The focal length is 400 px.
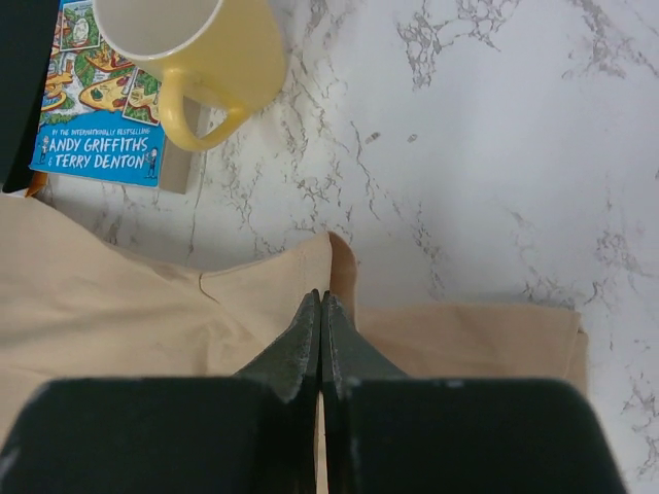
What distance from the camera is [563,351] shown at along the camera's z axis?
0.754 ft

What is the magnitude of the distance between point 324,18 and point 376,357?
0.269m

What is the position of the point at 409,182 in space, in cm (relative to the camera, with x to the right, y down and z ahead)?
(5.3, -4.2, 26.2)

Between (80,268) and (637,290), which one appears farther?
(80,268)

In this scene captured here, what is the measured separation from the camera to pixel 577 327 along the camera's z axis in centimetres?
22.8

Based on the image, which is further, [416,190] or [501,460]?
[416,190]

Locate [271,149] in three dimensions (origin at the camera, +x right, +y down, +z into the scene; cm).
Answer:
(-4.0, -7.0, 28.8)

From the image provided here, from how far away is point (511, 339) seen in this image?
9.32 inches

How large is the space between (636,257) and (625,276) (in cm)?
1.2

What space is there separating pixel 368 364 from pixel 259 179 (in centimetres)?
22.5

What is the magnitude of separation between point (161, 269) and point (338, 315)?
0.216 m

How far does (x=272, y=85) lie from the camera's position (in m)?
0.271

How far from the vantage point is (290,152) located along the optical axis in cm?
28.4

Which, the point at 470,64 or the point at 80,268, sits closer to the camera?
the point at 470,64

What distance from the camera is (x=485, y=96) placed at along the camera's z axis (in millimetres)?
252

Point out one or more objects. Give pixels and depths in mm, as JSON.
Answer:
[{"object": "yellow mug", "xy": [197, 53], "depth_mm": 197}]

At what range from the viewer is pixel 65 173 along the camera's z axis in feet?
0.999

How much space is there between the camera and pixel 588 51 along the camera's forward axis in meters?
0.239
